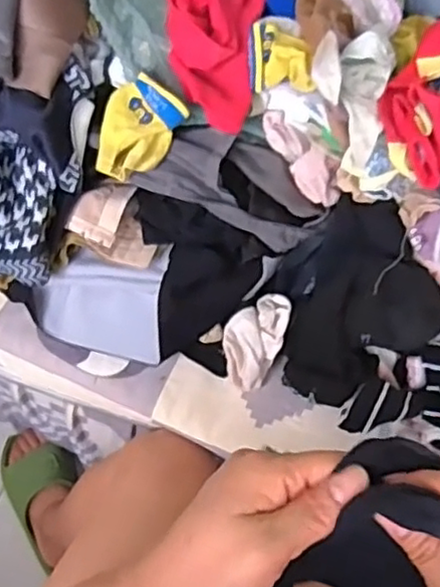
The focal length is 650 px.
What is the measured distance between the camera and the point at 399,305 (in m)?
0.607

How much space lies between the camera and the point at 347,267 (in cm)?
61.7

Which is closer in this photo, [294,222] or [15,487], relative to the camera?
[294,222]

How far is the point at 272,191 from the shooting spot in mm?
618

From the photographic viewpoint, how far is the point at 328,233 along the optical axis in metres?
0.627

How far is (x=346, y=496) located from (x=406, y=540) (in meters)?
0.036

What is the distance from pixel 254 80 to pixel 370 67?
4.30 inches

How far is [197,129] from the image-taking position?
0.604m

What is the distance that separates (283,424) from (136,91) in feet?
1.115

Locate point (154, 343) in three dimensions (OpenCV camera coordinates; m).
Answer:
(-0.061, 0.047, 0.607)

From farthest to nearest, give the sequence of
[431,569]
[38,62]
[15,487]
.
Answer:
[15,487], [38,62], [431,569]

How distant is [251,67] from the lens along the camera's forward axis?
609 millimetres

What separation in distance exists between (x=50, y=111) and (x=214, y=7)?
0.171 m

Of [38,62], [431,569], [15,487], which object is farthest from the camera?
[15,487]

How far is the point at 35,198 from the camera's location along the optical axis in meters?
0.604

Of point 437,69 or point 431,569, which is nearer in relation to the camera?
point 431,569

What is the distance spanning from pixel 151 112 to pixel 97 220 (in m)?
0.109

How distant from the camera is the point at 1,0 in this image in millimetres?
578

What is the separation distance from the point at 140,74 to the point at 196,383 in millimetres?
292

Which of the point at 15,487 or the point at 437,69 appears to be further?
the point at 15,487

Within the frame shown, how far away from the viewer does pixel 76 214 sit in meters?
0.611

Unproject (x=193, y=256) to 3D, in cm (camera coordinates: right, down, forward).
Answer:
(-2.5, -3.4, 62.3)

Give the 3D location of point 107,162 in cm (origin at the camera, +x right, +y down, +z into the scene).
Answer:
(-9.6, -11.3, 57.5)
